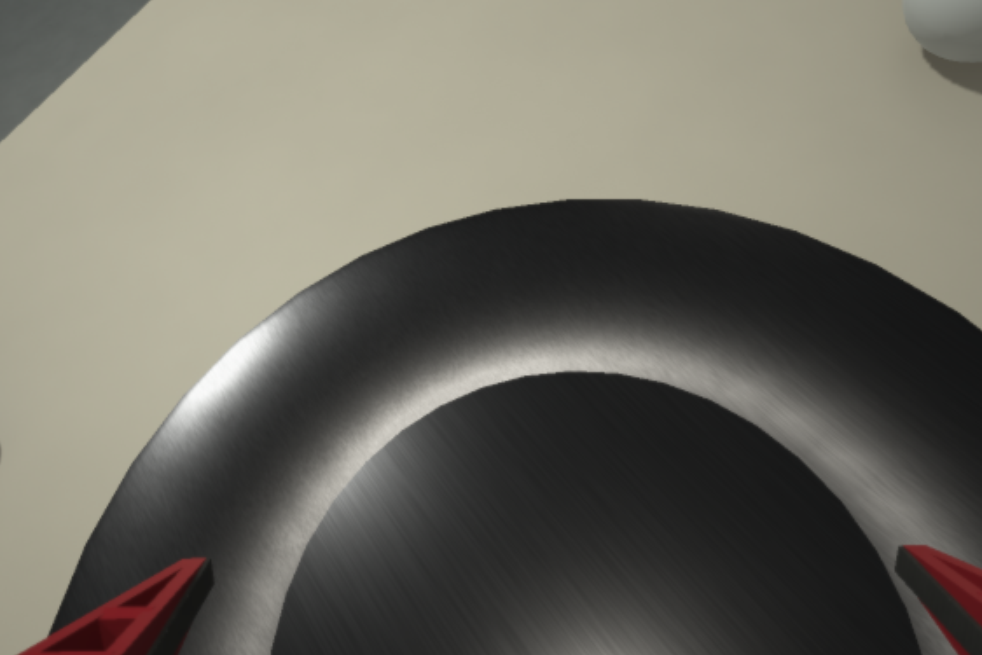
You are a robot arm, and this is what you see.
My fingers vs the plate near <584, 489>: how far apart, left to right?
right 16 millimetres

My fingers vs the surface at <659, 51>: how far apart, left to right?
right 59 millimetres

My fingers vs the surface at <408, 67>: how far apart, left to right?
left 43 millimetres

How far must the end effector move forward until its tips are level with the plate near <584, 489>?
72 millimetres

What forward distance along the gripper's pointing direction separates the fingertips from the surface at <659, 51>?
200 millimetres

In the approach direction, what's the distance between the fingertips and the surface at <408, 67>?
220 millimetres

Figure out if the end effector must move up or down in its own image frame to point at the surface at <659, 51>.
up

